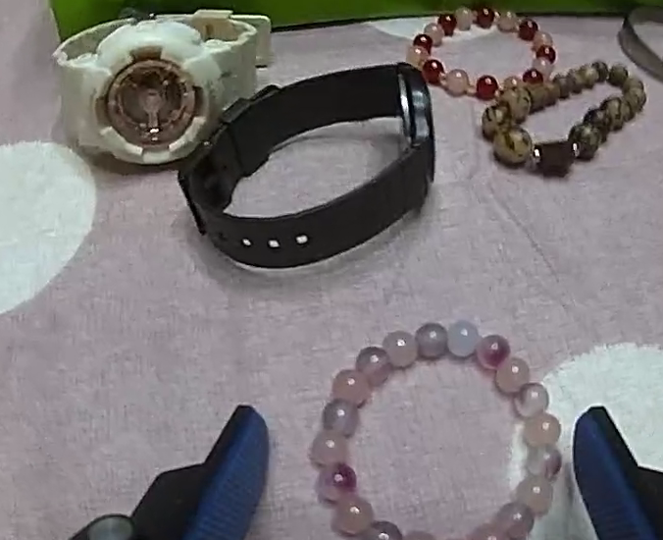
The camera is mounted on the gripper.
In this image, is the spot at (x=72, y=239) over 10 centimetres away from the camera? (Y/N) Y
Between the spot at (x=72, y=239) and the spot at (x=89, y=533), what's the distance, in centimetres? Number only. 10.2
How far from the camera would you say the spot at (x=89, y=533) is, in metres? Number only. 0.078
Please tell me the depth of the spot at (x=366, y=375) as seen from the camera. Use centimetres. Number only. 13.5
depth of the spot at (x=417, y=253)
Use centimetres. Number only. 15.9
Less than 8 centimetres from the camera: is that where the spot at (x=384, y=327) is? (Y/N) N
